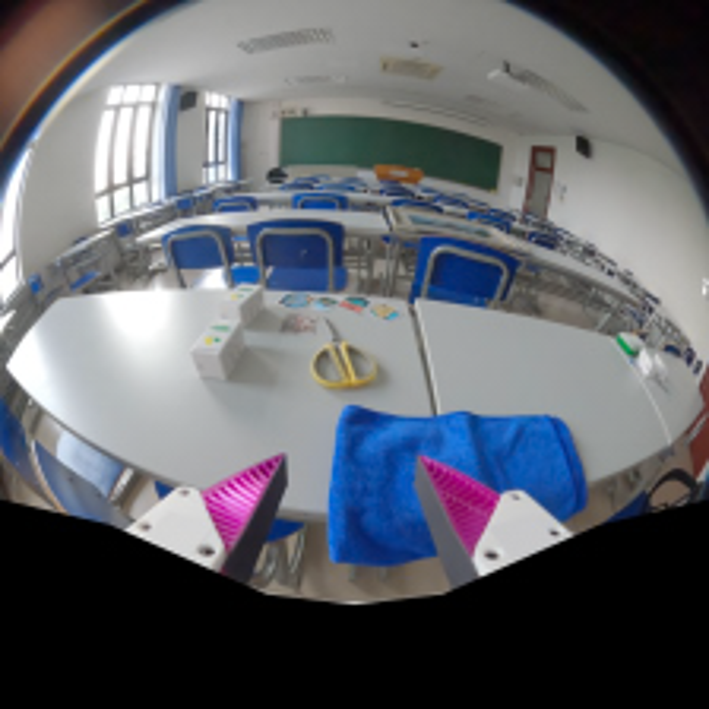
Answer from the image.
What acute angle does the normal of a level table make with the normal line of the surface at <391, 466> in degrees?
8

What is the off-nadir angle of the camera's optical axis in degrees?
51

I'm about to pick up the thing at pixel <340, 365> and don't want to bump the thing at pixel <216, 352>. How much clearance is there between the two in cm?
9.6

